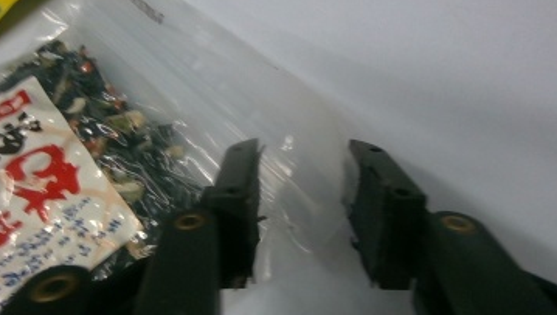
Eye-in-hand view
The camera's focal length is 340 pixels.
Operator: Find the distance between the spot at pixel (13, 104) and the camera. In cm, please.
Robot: 13.9
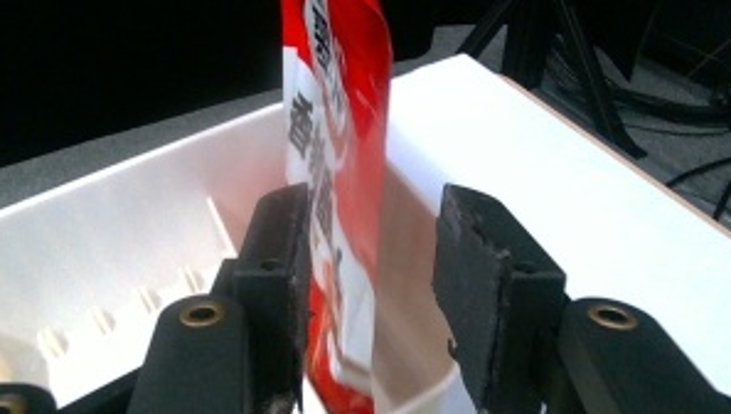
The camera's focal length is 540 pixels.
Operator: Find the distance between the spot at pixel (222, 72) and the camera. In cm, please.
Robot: 118.9
